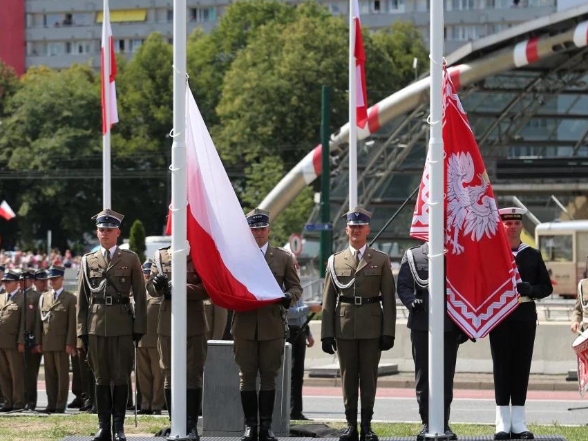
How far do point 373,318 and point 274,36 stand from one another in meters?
55.3

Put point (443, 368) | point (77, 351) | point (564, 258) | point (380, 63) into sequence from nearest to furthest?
point (443, 368)
point (77, 351)
point (564, 258)
point (380, 63)

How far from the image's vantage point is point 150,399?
15.1 m

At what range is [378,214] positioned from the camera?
178 feet

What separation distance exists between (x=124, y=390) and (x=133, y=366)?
426 millimetres

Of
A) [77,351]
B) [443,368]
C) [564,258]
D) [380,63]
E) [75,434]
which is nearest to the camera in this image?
[443,368]

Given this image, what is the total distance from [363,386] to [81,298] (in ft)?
8.18

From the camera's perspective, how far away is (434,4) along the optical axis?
9.63m

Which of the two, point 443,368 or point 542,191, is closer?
point 443,368

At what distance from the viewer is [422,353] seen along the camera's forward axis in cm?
1003

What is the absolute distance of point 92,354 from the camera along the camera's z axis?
10.5m

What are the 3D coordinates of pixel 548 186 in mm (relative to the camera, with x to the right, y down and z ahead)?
(10381, -1365, 50989)

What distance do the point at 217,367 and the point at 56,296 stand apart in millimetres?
5283

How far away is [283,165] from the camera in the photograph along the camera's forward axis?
59.4 meters

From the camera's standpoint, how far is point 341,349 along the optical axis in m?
10.1

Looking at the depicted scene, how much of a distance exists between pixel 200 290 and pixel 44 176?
6041cm

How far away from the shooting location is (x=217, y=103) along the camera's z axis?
71.0 meters

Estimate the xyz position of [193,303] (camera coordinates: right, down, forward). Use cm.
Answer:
(-84, 70, 1043)

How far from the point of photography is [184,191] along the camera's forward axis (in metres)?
9.79

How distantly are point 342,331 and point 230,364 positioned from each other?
1.30 metres

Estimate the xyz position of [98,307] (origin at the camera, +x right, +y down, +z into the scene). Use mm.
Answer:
(-1647, 736, 10431)

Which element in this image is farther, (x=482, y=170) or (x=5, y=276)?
(x=5, y=276)
